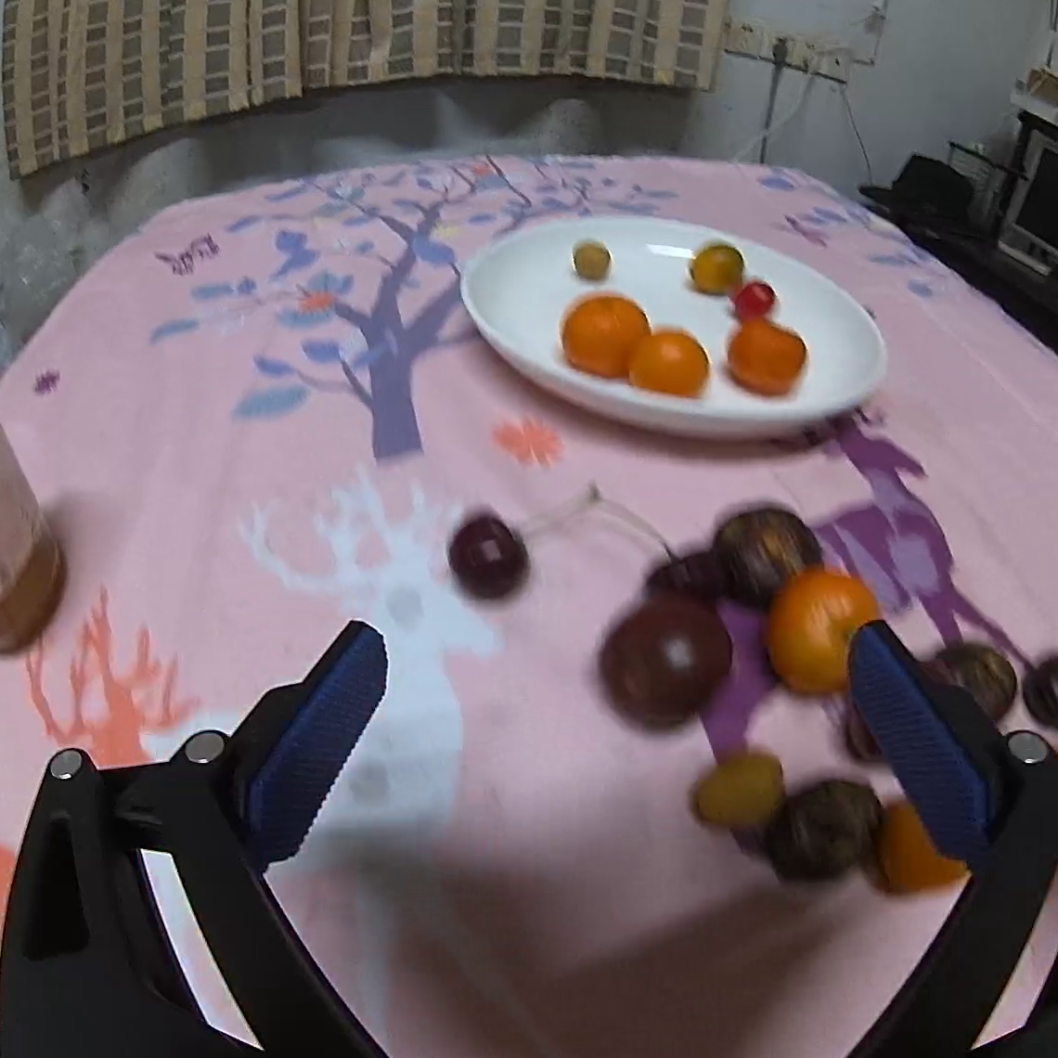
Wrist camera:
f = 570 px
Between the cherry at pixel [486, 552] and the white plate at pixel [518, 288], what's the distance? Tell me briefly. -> About 21 cm, straight-line.
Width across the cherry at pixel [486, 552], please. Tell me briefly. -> About 3 cm, judging by the image.
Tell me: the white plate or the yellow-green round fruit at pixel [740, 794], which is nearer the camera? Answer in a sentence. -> The yellow-green round fruit is closer.
